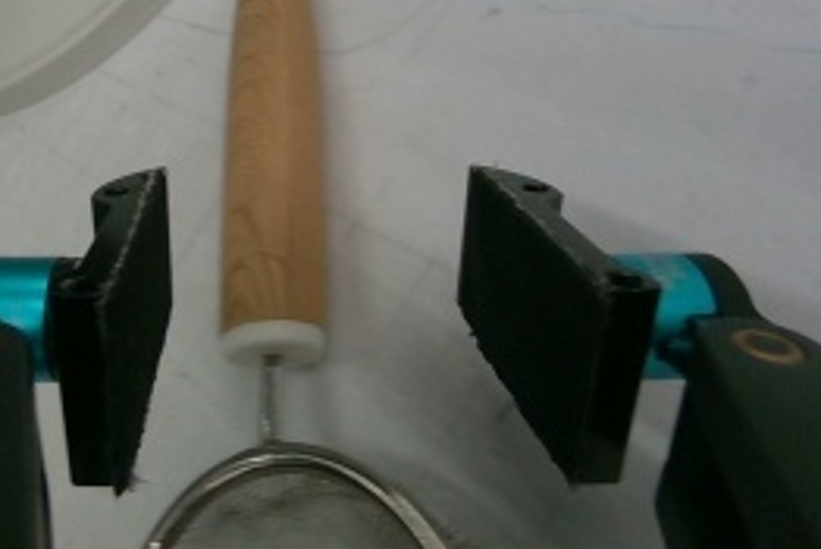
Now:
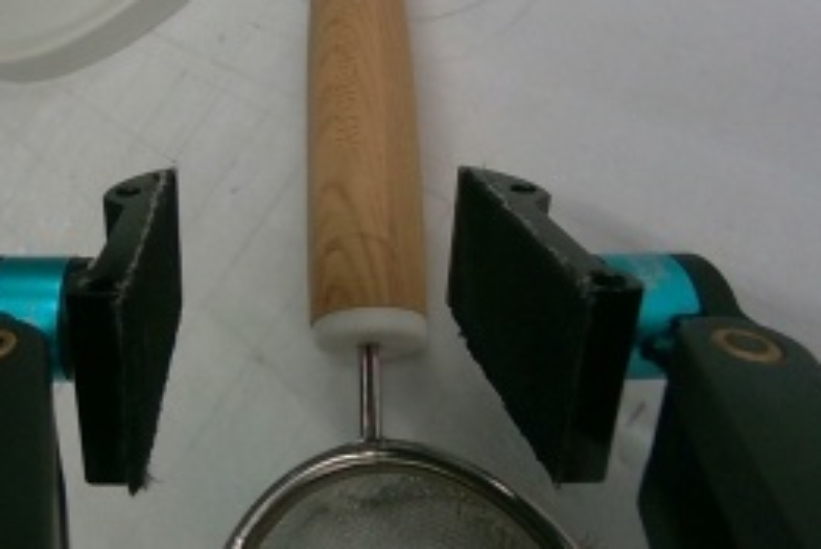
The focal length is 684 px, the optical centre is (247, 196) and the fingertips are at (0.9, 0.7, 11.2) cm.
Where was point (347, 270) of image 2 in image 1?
[249, 287]
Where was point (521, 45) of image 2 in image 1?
[417, 75]
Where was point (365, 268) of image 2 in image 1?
[265, 285]
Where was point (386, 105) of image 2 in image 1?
[291, 133]
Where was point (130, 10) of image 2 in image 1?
[75, 49]
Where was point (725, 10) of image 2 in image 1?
[588, 41]
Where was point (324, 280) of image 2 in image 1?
[229, 298]
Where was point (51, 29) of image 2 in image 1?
[6, 67]
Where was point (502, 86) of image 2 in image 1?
[400, 113]
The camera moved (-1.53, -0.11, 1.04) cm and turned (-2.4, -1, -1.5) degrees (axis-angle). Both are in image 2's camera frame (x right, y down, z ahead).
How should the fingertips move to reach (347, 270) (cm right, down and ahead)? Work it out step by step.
Same point in image 1: (249, 287)
Lens distortion: small
Corrected for the turn = (249, 287) rotated by (2.4, 1, 1.5) degrees = (259, 258)
Shift in x = 259 - 347 = -88 px
Pixels from centre = 259 - 247 = 12 px
Depth = (focal length × move right - pixels from centre × move ahead) / shift = (684 × (-1.53) - 12 × 1.04) / (-88) = (-1046.52 - 12.48) / (-88) = -1059 / (-88) = 12.0 cm
Right of the camera = (x - centre x) × depth / focal length = (347 - 247) × 12.0 / 684 = 1.8 cm
Down from the camera = (y - centre y) × depth / focal length = (270 - 196) × 12.0 / 684 = 1.3 cm
Offset = (right, down, depth) - fingertips = (1.8, 1.3, 12.0) - (0.9, 0.7, 11.2) = (0.9, 0.6, 0.8) cm
Between the fingers? maybe
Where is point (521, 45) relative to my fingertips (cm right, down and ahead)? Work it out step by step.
Same point in image 1: (417, 75)
Lens distortion: small
Corrected for the turn = (417, 75) rotated by (2.4, 1, 1.5) degrees = (435, 49)
Shift in x = 435 - 521 = -86 px
Pixels from centre = 435 - 247 = 188 px
Depth = (focal length × move right - pixels from centre × move ahead) / shift = (684 × (-1.53) - 188 × 1.04) / (-86) = (-1046.52 - 195.52) / (-86) = -1242.04 / (-86) = 14.4 cm
Right of the camera = (x - centre x) × depth / focal length = (521 - 247) × 14.4 / 684 = 5.8 cm
Down from the camera = (y - centre y) × depth / focal length = (45 - 196) × 14.4 / 684 = -3.2 cm
Offset = (right, down, depth) - fingertips = (5.8, -3.2, 14.4) - (0.9, 0.7, 11.2) = (4.9, -3.9, 3.2) cm
Between the fingers? no
